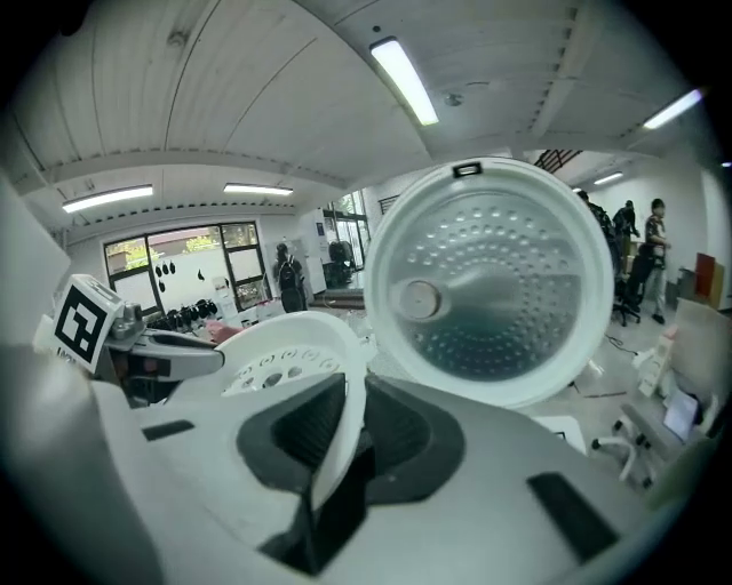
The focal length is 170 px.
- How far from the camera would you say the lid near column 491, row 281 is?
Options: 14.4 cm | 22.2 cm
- 14.4 cm
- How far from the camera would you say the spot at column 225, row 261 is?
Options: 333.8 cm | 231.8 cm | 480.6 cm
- 333.8 cm
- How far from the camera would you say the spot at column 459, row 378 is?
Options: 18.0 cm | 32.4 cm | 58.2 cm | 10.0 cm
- 18.0 cm
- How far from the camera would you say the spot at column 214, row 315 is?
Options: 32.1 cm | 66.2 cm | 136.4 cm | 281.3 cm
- 281.3 cm
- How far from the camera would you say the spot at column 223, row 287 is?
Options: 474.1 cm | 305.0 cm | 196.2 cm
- 305.0 cm
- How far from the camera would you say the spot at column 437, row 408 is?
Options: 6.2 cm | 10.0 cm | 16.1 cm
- 6.2 cm
